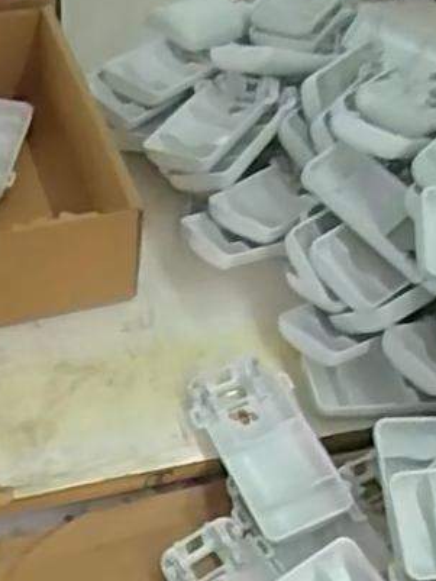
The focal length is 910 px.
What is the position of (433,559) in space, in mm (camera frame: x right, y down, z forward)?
(89, 111, 379)

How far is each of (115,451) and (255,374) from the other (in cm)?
8.1

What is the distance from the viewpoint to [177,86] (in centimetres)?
54.2

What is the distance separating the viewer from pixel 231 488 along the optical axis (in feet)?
1.435

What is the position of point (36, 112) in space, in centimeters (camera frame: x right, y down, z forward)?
(-11.3, -11.1, 56.5)

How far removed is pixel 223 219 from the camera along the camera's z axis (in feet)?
1.628

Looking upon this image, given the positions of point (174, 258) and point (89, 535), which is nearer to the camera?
point (89, 535)

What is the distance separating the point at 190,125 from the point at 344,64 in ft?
0.329

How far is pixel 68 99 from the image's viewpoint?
0.553 metres

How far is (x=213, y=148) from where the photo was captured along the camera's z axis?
0.511 m

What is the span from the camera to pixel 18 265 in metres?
0.441

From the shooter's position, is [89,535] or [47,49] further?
[47,49]

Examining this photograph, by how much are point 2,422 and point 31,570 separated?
0.239ft

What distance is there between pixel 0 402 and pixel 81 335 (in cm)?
5.9

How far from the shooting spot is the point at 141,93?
535 mm

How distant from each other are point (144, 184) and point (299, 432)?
7.98 inches

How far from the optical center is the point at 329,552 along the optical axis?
0.404m

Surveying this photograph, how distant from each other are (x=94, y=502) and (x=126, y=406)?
5.0 centimetres

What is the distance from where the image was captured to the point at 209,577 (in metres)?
0.418

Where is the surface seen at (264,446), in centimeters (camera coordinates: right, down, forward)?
(2.2, 7.6, 44.2)
